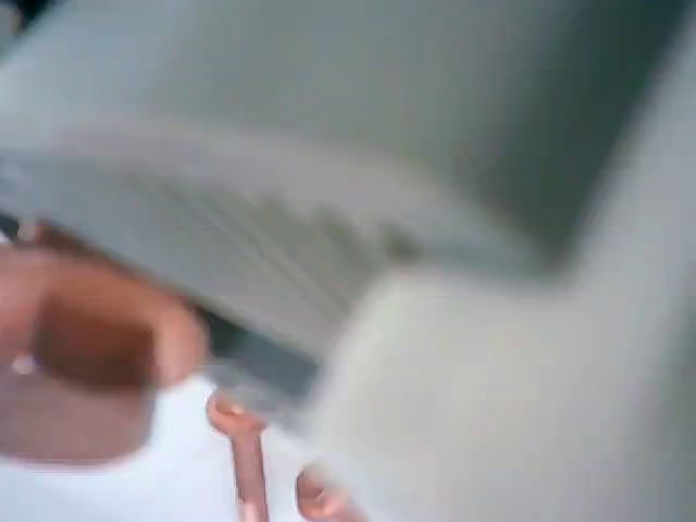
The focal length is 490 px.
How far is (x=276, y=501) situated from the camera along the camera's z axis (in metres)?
0.230

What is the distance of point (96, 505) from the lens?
0.242 m

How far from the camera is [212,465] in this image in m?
0.248

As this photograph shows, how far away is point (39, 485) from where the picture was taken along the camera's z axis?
251 millimetres

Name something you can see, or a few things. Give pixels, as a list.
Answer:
- loose bolts (245,458)

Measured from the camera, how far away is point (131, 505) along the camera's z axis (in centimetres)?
24.1

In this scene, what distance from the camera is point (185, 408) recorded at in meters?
0.270
